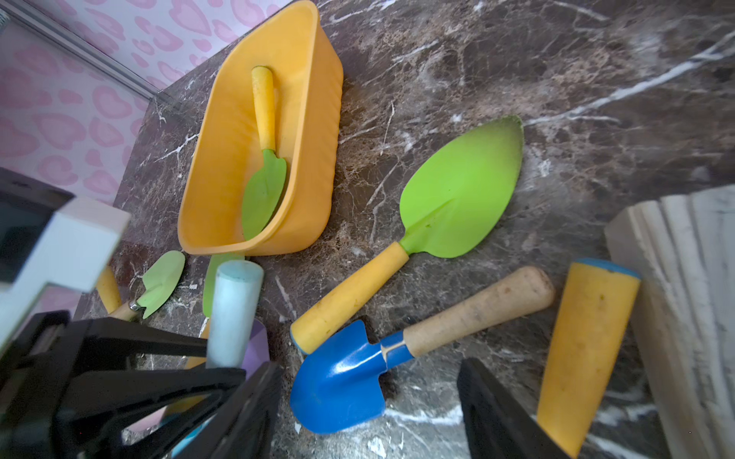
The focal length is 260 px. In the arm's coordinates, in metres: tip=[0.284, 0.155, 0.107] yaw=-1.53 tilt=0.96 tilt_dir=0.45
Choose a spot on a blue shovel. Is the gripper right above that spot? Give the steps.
Blue shovel: pixel (343, 389)
Spot straight below the gripper: (437, 361)
Error right in the image ≈ -0.070 m
Error up in the image ≈ -0.019 m
Image right, in the arm's axes = (cos(yaw), sin(yaw)) = (cos(-1.53), sin(-1.53)) = (0.041, -0.999)
Image up, in the arm's axes = (-sin(yaw), cos(yaw)) = (0.999, 0.041)
Move = error right × image right + error up × image up = -0.070 × (0.041, -0.999) + (-0.019) × (0.999, 0.041) = (-0.022, 0.069) m
New position = tip + move = (0.284, 0.155) + (-0.022, 0.069) = (0.262, 0.224) m
Length of the move = √((-0.022)² + 0.069²) = 0.072 m
Lined up (within 0.02 m)? 0.072 ≥ 0.02, so no
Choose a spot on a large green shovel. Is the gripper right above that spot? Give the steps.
Large green shovel: pixel (462, 190)
Spot straight below the gripper: (437, 361)
Error right in the image ≈ 0.032 m
Error up in the image ≈ 0.107 m
Image right, in the arm's axes = (cos(yaw), sin(yaw)) = (cos(-1.53), sin(-1.53)) = (0.041, -0.999)
Image up, in the arm's axes = (-sin(yaw), cos(yaw)) = (0.999, 0.041)
Move = error right × image right + error up × image up = 0.032 × (0.041, -0.999) + 0.107 × (0.999, 0.041) = (0.108, -0.028) m
New position = tip + move = (0.284, 0.155) + (0.108, -0.028) = (0.392, 0.127) m
Length of the move = √(0.108² + (-0.028)²) = 0.112 m
Lined up (within 0.02 m)? 0.112 ≥ 0.02, so no
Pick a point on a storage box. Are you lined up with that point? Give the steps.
Storage box: pixel (313, 120)
Spot straight below the gripper: (437, 361)
Error right in the image ≈ -0.071 m
Error up in the image ≈ 0.176 m
Image right, in the arm's axes = (cos(yaw), sin(yaw)) = (cos(-1.53), sin(-1.53)) = (0.041, -0.999)
Image up, in the arm's axes = (-sin(yaw), cos(yaw)) = (0.999, 0.041)
Move = error right × image right + error up × image up = -0.071 × (0.041, -0.999) + 0.176 × (0.999, 0.041) = (0.173, 0.078) m
New position = tip + move = (0.284, 0.155) + (0.173, 0.078) = (0.457, 0.233) m
Length of the move = √(0.173² + 0.078²) = 0.190 m
Lined up (within 0.02 m)? 0.190 ≥ 0.02, so no
